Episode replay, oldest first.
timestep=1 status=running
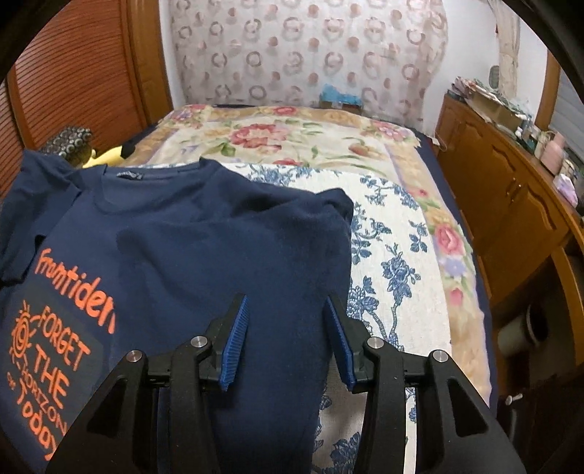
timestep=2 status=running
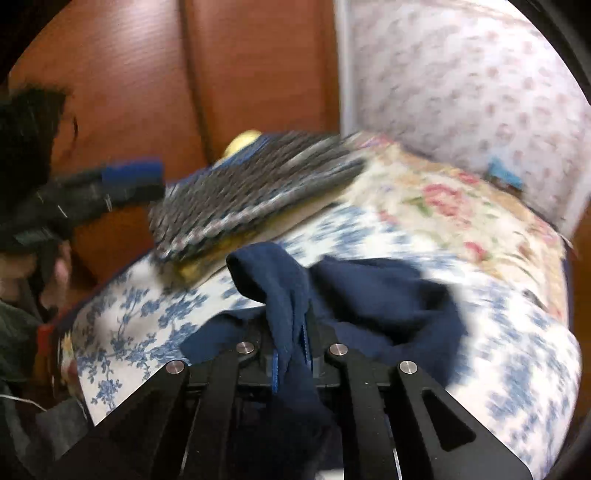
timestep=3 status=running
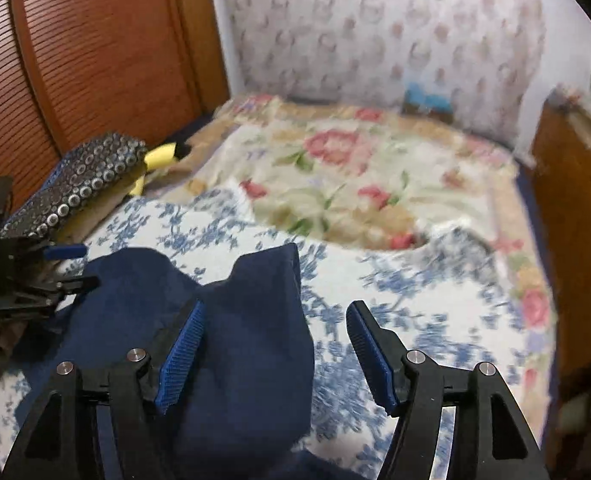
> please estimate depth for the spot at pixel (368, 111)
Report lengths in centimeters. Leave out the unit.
108.3
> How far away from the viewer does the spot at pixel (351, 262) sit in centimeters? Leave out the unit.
23.9
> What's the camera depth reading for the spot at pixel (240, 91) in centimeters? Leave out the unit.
198.8
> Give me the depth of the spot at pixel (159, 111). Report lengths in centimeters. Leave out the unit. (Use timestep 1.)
160.2
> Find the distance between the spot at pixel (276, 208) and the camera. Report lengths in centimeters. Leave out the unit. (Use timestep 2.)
25.6
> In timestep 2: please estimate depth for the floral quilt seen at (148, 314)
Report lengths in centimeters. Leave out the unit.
23.2
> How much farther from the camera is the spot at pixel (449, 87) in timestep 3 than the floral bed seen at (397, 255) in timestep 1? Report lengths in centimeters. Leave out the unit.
115.9
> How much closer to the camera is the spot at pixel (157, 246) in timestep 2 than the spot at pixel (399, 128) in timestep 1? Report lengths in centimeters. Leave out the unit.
78.4
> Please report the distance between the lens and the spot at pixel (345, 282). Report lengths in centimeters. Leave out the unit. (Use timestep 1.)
13.4
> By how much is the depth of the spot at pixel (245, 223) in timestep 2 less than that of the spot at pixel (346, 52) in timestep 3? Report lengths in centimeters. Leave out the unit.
119.7
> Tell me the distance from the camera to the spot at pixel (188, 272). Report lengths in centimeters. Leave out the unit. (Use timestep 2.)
23.3
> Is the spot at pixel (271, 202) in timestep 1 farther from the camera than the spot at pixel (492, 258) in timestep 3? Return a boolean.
False
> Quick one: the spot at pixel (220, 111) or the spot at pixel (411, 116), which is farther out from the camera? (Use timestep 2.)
spot at pixel (411, 116)
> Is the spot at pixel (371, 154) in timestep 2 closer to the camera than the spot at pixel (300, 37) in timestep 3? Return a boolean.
True
